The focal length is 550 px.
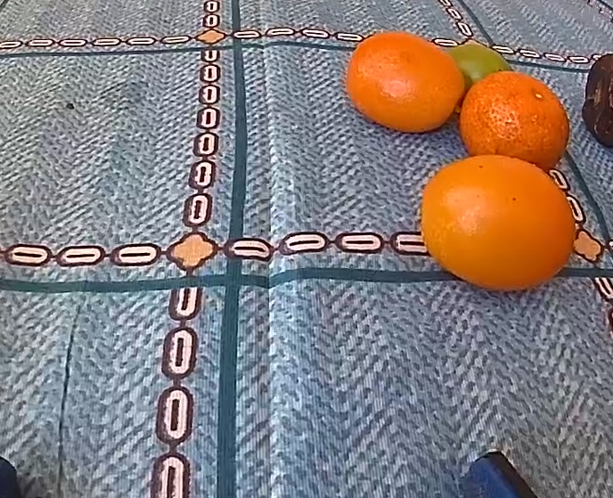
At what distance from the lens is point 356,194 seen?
0.560 feet

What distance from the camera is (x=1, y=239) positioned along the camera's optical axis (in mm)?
144

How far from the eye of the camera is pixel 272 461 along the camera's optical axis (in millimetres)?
111

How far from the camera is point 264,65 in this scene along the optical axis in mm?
221

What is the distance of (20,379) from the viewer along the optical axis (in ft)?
0.384

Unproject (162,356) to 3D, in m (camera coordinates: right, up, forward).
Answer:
(-0.034, -0.025, 0.126)

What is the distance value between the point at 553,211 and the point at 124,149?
0.136m

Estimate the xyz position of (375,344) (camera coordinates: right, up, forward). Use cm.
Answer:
(1.7, -2.3, 13.4)

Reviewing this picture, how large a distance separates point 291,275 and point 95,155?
8.3cm

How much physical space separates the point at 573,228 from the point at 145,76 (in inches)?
6.62

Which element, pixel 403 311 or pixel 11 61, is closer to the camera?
pixel 403 311

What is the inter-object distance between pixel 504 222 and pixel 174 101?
0.424ft

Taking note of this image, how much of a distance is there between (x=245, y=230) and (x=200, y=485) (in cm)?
7.4

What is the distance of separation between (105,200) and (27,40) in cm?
13.0

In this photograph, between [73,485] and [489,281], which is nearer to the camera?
[73,485]

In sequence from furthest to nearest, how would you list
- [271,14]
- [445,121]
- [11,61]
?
[271,14]
[11,61]
[445,121]

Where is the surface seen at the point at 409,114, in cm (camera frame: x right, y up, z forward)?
(3.6, 4.7, 18.4)

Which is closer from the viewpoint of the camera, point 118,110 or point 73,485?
point 73,485

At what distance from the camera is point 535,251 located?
5.27 inches

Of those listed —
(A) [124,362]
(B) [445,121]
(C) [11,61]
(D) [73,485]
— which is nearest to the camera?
(D) [73,485]

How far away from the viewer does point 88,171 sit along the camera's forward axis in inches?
6.65

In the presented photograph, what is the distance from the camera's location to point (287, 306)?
138 millimetres

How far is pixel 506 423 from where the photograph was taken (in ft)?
0.401
